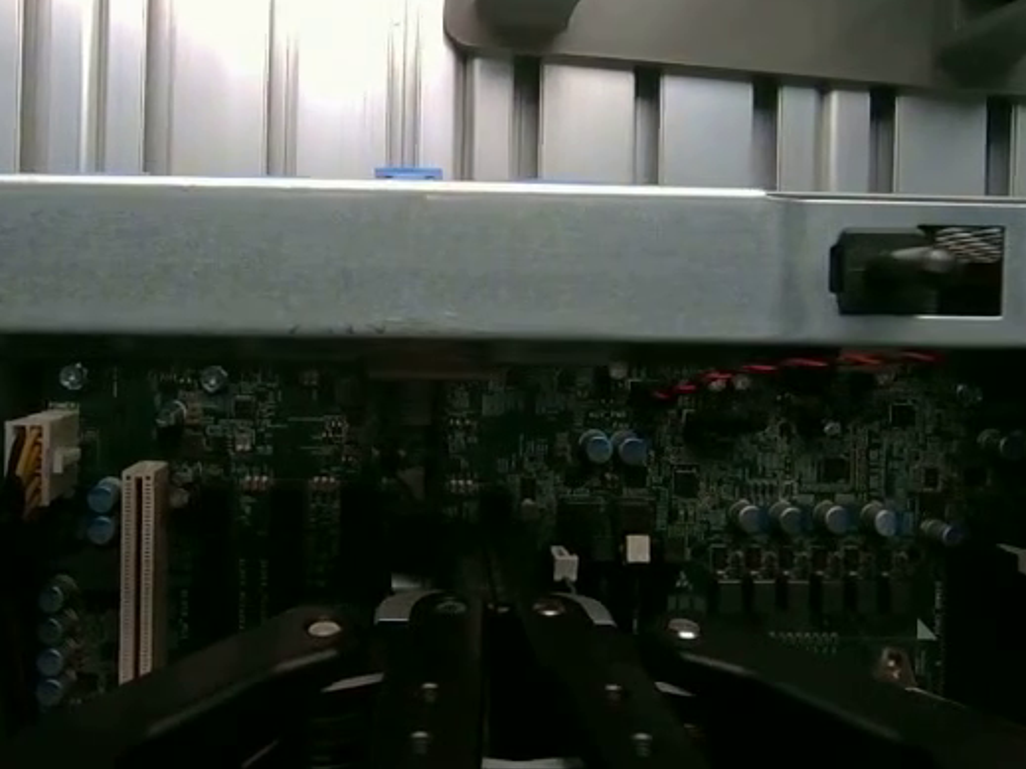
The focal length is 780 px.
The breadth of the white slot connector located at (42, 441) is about 2.1 cm.
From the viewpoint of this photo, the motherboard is 23.5 cm away.
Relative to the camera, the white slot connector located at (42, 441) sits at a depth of 20.8 cm.
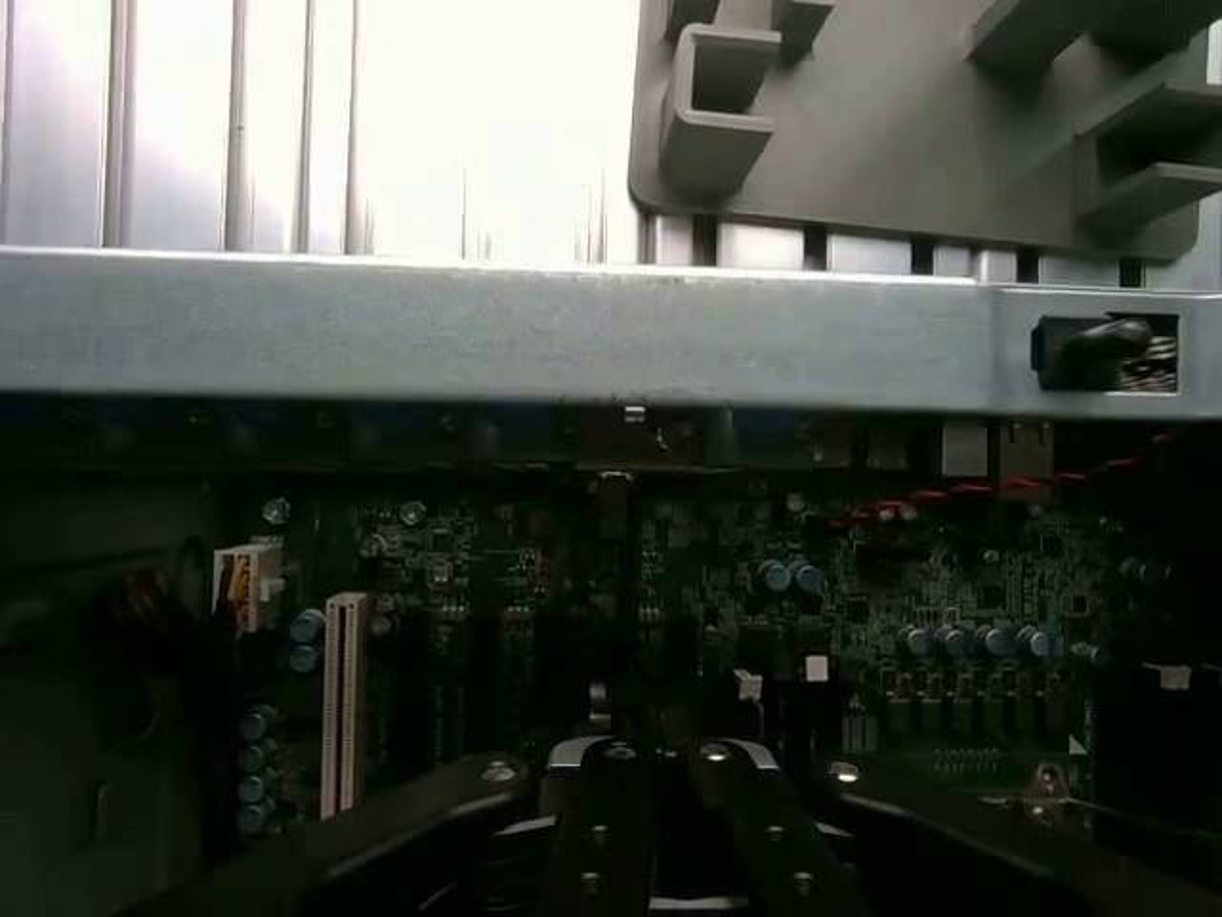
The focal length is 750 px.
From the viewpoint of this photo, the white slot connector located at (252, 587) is 20.7 cm away.
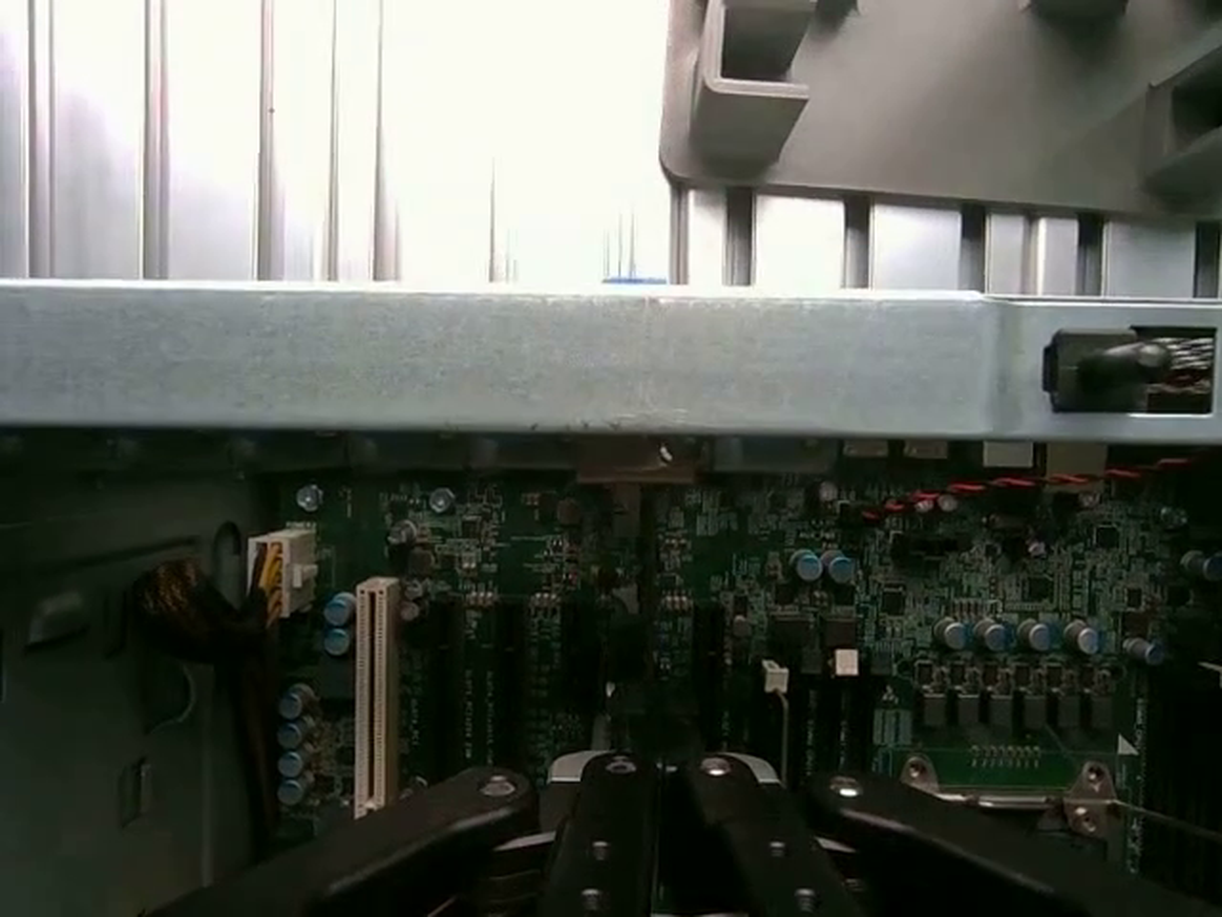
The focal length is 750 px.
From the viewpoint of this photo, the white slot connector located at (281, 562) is 21.4 cm away.
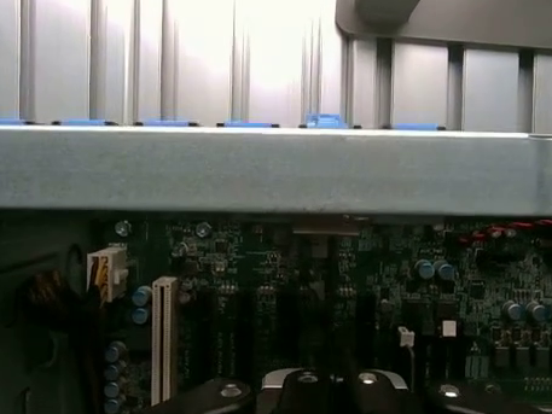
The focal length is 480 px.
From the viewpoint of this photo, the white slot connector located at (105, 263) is 22.3 cm away.
